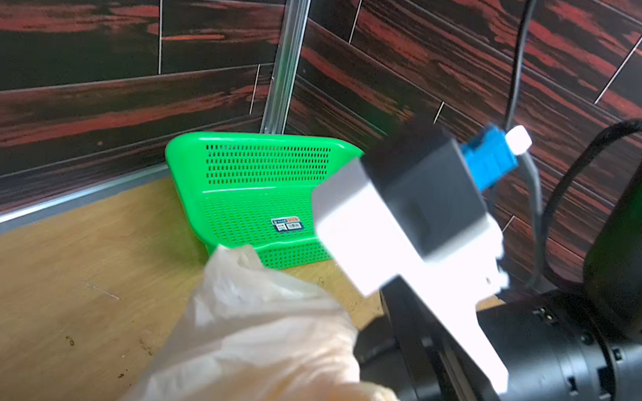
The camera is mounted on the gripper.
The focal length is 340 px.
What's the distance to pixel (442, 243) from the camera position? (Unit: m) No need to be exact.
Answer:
0.09 m.
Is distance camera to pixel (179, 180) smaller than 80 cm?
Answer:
Yep.
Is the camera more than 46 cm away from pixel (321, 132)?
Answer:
Yep.
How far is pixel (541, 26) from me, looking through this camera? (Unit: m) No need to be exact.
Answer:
0.53 m.
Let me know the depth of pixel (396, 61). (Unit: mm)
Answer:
682 mm.
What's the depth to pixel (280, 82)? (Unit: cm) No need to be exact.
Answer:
83 cm.
